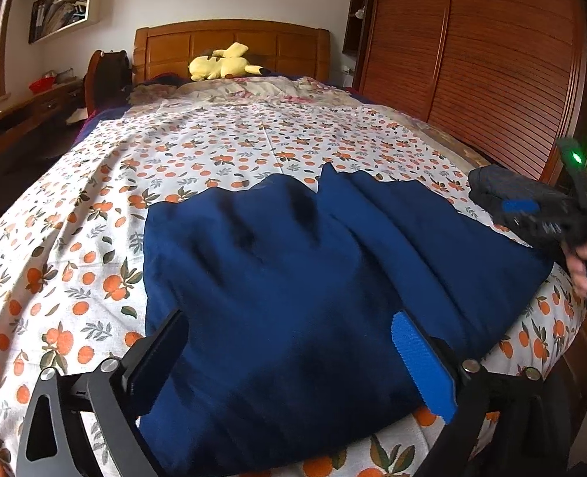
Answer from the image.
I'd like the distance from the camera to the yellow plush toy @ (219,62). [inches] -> 51.8
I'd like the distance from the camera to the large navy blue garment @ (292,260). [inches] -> 10.0
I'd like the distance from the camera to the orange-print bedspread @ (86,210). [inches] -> 12.3
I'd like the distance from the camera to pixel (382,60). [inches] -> 49.5
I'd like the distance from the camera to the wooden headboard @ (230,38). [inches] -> 53.4
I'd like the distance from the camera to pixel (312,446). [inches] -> 4.9
